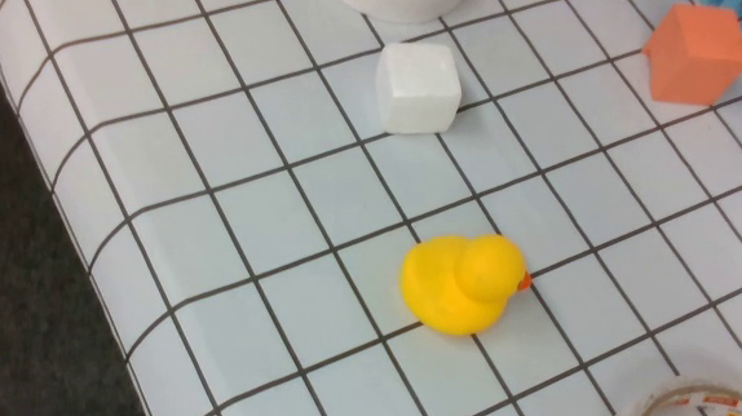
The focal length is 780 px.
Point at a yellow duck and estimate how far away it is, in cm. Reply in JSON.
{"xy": [460, 280], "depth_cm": 34.8}
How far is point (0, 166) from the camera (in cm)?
114.0
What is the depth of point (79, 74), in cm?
38.8
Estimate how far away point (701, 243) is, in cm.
40.7
